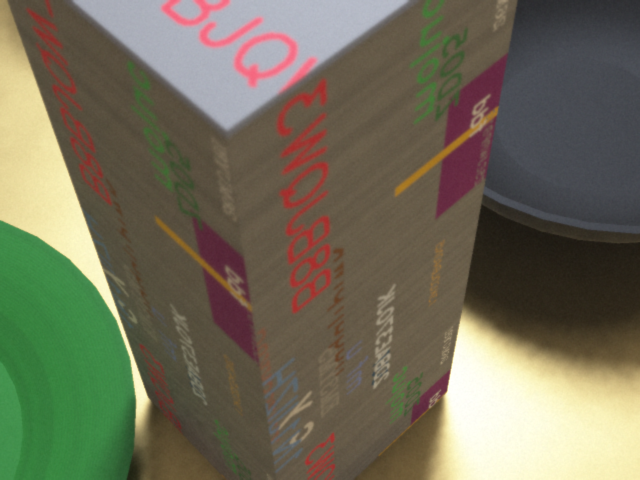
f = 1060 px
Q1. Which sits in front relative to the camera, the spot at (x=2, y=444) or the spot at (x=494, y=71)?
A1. The spot at (x=494, y=71).

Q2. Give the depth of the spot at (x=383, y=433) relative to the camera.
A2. About 352mm.

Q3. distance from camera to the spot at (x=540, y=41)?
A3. About 468mm.

